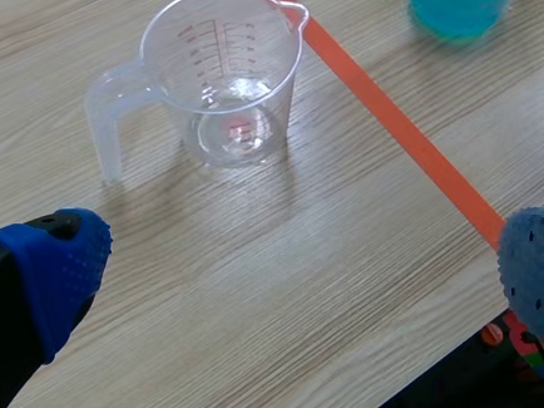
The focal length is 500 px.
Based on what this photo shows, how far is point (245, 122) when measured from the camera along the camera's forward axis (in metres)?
0.288

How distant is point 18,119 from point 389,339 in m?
0.301

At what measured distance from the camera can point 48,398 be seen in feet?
0.918

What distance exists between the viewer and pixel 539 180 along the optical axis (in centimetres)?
34.4

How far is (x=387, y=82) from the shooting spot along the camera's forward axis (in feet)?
1.243

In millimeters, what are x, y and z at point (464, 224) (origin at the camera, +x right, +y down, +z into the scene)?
(128, 13, 329)

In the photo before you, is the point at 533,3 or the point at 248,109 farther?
the point at 533,3

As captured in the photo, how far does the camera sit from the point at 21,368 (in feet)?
0.284

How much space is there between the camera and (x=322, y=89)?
0.375 meters

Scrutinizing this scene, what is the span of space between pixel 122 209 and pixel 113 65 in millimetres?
124

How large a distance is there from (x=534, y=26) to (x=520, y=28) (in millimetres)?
12

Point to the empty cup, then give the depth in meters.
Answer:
(222, 75), 0.359 meters

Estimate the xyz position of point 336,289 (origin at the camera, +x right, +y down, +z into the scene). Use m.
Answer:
(0.040, 0.054, 0.309)

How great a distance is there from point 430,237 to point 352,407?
0.119m

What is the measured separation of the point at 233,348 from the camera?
293 millimetres

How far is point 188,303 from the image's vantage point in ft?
0.999

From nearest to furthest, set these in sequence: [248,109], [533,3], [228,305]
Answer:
[248,109] < [228,305] < [533,3]

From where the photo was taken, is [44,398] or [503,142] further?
[503,142]
